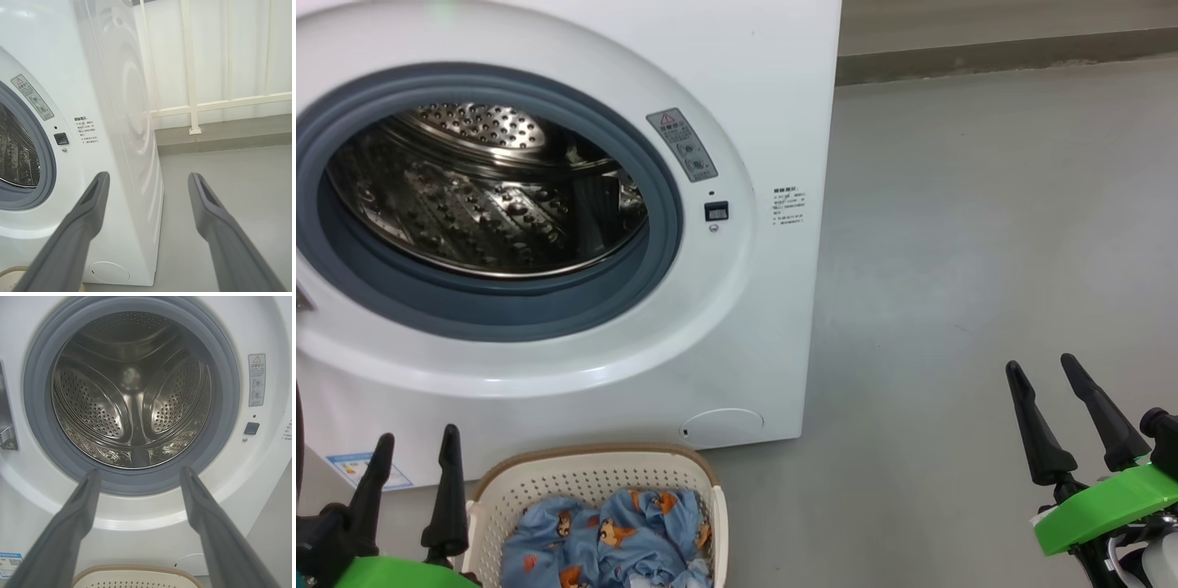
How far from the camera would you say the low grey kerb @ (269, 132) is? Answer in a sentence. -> That's 1097 millimetres.
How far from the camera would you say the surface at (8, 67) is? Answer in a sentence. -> That's 317 millimetres.
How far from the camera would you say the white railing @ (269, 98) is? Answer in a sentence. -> That's 1134 millimetres.
